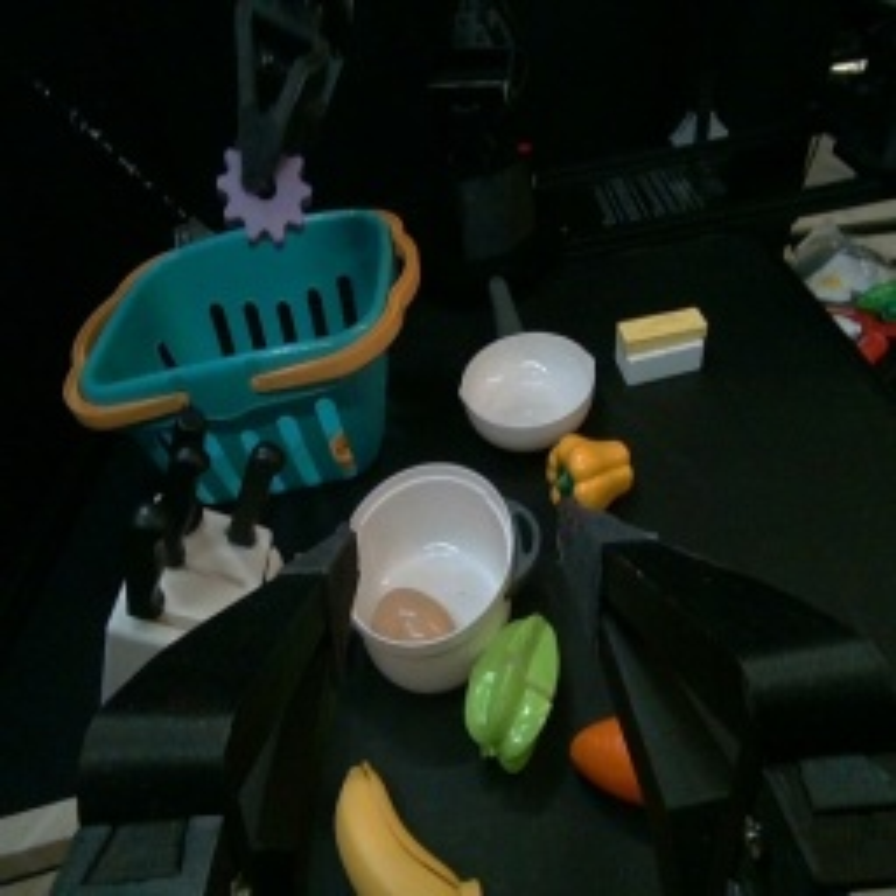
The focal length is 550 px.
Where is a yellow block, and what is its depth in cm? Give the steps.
Location: (656, 341)
Edges: (618, 355), (704, 337)
Apparent size = sqrt((704 - 618)^2 + (355 - 337)^2) = 88 px
Actual size ≈ 7.7 cm
Distance from the camera = focal length * actual size / apparent size = 550 * 7.7 / 88 = 48.1 cm
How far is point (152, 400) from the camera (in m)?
0.387
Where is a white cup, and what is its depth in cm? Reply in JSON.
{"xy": [432, 565], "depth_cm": 41.4}
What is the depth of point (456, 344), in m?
0.581
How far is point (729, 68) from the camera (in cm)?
73.8
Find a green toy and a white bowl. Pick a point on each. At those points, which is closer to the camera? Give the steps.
Green toy: pixel (509, 684), depth ≈ 31.4 cm
White bowl: pixel (530, 390), depth ≈ 51.4 cm
Depths: 31.4 < 51.4
Answer: green toy
